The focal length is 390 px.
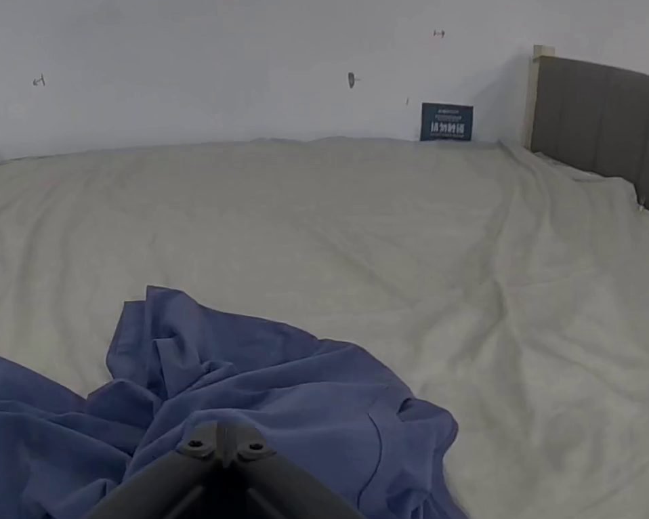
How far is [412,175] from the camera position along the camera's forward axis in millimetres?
779

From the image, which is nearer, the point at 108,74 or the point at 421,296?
the point at 421,296

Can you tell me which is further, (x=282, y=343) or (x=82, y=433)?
(x=282, y=343)

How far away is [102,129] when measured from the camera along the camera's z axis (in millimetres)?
1011

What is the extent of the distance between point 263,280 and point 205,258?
89mm

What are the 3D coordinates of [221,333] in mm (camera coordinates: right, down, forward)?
(-94, 69, 342)

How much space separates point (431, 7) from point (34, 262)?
117.8 cm

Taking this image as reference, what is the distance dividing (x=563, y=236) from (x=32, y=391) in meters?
0.711

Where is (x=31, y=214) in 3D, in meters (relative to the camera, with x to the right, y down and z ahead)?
(-0.525, -0.084, 0.553)

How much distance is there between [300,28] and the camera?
37.93 inches

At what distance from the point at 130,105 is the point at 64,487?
1.101 m

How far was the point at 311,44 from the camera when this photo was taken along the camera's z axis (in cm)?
98.8

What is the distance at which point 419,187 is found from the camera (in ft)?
2.348

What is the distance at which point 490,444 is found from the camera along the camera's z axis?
0.269m

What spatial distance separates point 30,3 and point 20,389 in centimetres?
123.5

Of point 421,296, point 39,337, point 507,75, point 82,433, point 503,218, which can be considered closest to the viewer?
point 82,433

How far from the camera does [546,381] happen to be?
321 mm

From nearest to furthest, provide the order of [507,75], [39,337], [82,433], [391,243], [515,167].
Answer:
[82,433], [39,337], [391,243], [515,167], [507,75]

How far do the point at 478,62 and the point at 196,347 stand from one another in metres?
1.174

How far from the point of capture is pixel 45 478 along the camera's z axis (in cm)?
18.1

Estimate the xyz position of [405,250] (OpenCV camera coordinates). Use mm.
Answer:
(107, -12, 507)

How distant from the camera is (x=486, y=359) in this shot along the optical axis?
34.7cm

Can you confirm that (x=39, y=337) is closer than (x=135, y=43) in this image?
Yes
